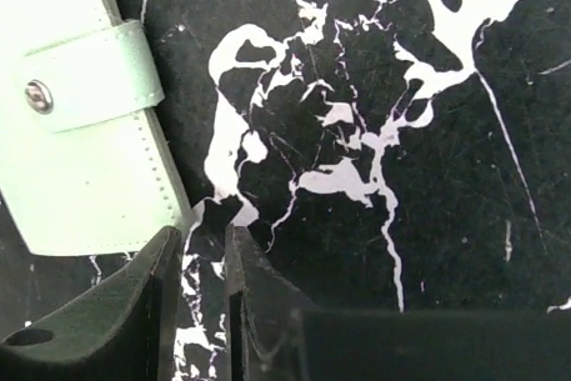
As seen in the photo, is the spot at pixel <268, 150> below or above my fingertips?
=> Above
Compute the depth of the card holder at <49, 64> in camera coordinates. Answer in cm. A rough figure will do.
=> 14
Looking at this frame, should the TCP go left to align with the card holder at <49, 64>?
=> Yes
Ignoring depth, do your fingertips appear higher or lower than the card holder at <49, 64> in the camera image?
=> Lower
